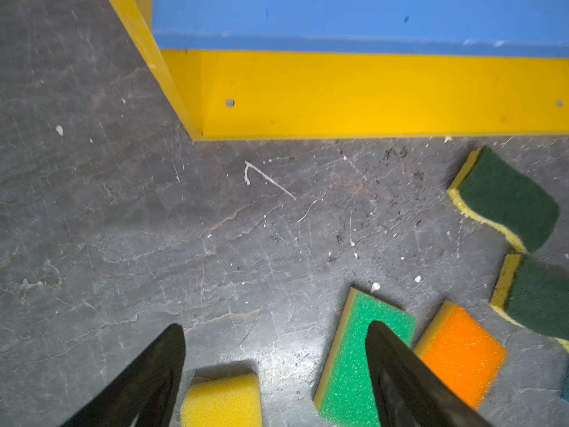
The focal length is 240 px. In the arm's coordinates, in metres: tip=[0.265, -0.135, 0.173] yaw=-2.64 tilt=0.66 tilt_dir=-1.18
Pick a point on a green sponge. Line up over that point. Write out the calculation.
Green sponge: pixel (494, 195)
Spot straight below the gripper: (260, 285)
Gap right in the picture ~ 0.264 m
Gap up in the picture ~ 0.091 m
Picture right, in the arm's axes = (cos(yaw), sin(yaw)) = (cos(-2.64), sin(-2.64)) = (-0.877, -0.481)
Picture up, in the arm's axes = (-sin(yaw), cos(yaw)) = (0.481, -0.877)
Move = gap right * picture right + gap up * picture up = 0.264 * (-0.877, -0.481) + 0.091 * (0.481, -0.877) = (-0.188, -0.207) m
Target = tip + move = (0.265, -0.135) + (-0.188, -0.207) = (0.077, -0.342) m
Distance to move = sqrt((-0.188)**2 + (-0.207)**2) = 0.280 m
Lined up to begin with (within 0.02 m)? 0.280 >= 0.02, so no
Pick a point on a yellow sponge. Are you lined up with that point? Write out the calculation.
Yellow sponge: pixel (221, 403)
Spot straight below the gripper: (260, 285)
Gap right in the picture ~ -0.035 m
Gap up in the picture ~ -0.090 m
Picture right, in the arm's axes = (cos(yaw), sin(yaw)) = (cos(-2.64), sin(-2.64)) = (-0.877, -0.481)
Picture up, in the arm's axes = (-sin(yaw), cos(yaw)) = (0.481, -0.877)
Move = gap right * picture right + gap up * picture up = -0.035 * (-0.877, -0.481) + (-0.090) * (0.481, -0.877) = (-0.013, 0.096) m
Target = tip + move = (0.265, -0.135) + (-0.013, 0.096) = (0.252, -0.039) m
Distance to move = sqrt((-0.013)**2 + 0.096**2) = 0.097 m
Lined up (within 0.02 m)? 0.097 >= 0.02, so no
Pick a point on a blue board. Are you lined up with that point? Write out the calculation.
Blue board: pixel (532, 29)
Spot straight below the gripper: (260, 285)
Gap right in the picture ~ 0.172 m
Gap up in the picture ~ 0.166 m
Picture right, in the arm's axes = (cos(yaw), sin(yaw)) = (cos(-2.64), sin(-2.64)) = (-0.877, -0.481)
Picture up, in the arm's axes = (-sin(yaw), cos(yaw)) = (0.481, -0.877)
Move = gap right * picture right + gap up * picture up = 0.172 * (-0.877, -0.481) + 0.166 * (0.481, -0.877) = (-0.071, -0.228) m
Target = tip + move = (0.265, -0.135) + (-0.071, -0.228) = (0.194, -0.363) m
Distance to move = sqrt((-0.071)**2 + (-0.228)**2) = 0.239 m
Lined up (within 0.02 m)? 0.239 >= 0.02, so no
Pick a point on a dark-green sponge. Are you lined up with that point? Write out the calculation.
Dark-green sponge: pixel (544, 302)
Spot straight below the gripper: (260, 285)
Gap right in the picture ~ 0.308 m
Gap up in the picture ~ -0.018 m
Picture right, in the arm's axes = (cos(yaw), sin(yaw)) = (cos(-2.64), sin(-2.64)) = (-0.877, -0.481)
Picture up, in the arm's axes = (-sin(yaw), cos(yaw)) = (0.481, -0.877)
Move = gap right * picture right + gap up * picture up = 0.308 * (-0.877, -0.481) + (-0.018) * (0.481, -0.877) = (-0.279, -0.132) m
Target = tip + move = (0.265, -0.135) + (-0.279, -0.132) = (-0.014, -0.267) m
Distance to move = sqrt((-0.279)**2 + (-0.132)**2) = 0.309 m
Lined up (within 0.02 m)? 0.309 >= 0.02, so no
